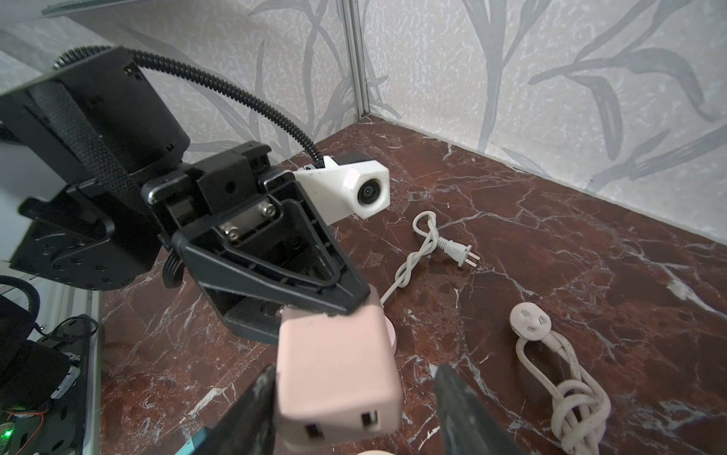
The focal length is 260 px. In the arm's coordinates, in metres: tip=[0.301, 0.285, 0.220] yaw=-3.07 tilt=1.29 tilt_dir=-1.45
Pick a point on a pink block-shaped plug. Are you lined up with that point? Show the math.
Pink block-shaped plug: at (334, 367)
Going straight down, the gripper lands at: (351, 375)
Gap right in the picture ≈ -0.004 m
Gap up in the picture ≈ -0.002 m
Picture right, in the arm's axes = (cos(yaw), sin(yaw)) = (cos(-3.07), sin(-3.07)) = (-0.997, -0.072)
Picture up, in the arm's axes = (-sin(yaw), cos(yaw)) = (0.072, -0.997)
Move = gap right × picture right + gap up × picture up = -0.004 × (-0.997, -0.072) + (-0.002) × (0.072, -0.997) = (0.004, 0.002) m
New position = tip + move = (0.301, 0.285) + (0.004, 0.002) = (0.305, 0.287) m
Distance to move = √(0.004² + 0.002²) = 0.004 m
Lined up (within 0.02 m)? 0.004 < 0.02, so yes
